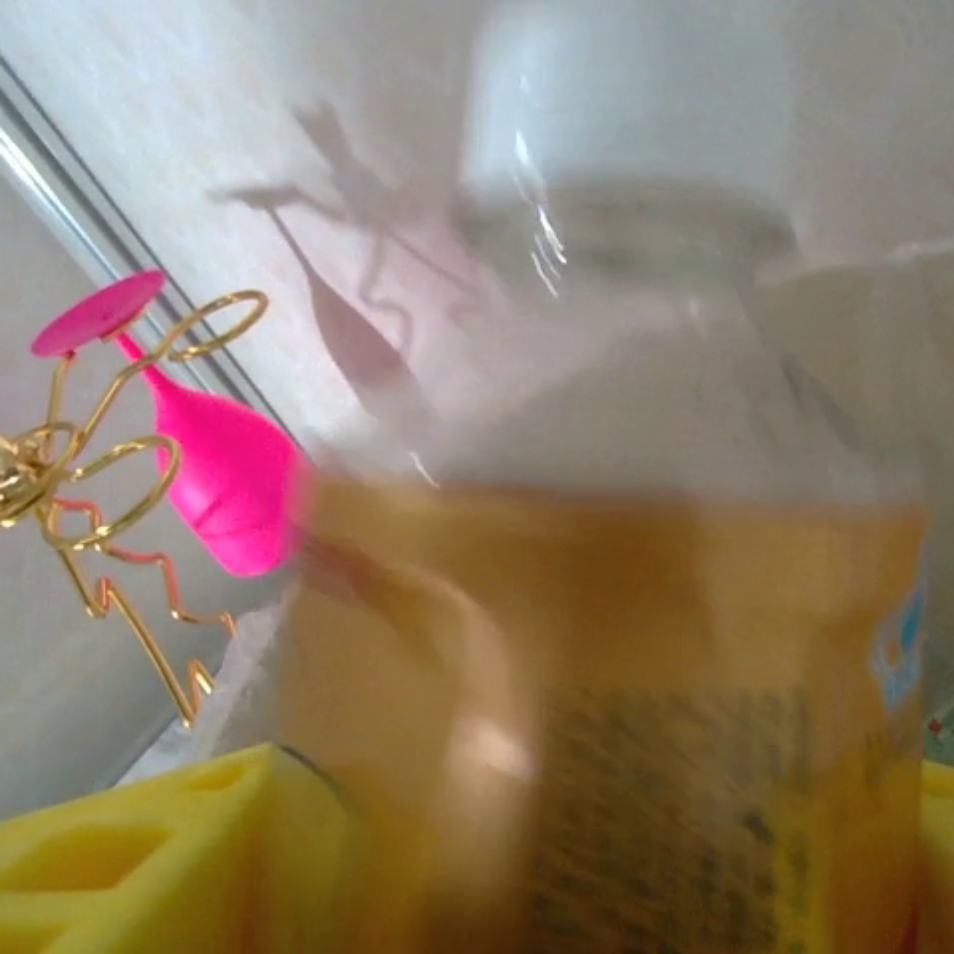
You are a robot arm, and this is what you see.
Under 1.1 in from my fingertips to the orange-labelled bottle at pixel column 615, row 595? Reply YES or NO. -> NO
